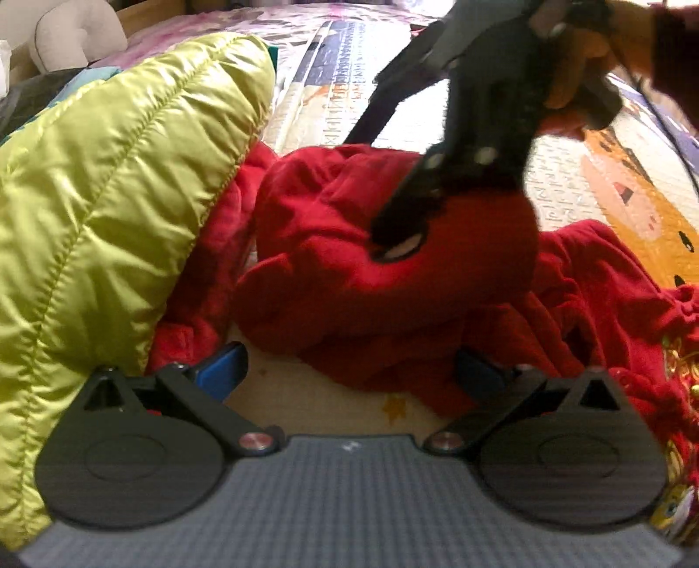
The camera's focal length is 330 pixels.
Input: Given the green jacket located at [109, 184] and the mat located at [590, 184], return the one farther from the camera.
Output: the mat
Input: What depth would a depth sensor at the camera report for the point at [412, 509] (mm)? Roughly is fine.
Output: 43 millimeters
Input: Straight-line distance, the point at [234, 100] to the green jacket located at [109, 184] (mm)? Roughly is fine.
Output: 77 millimeters
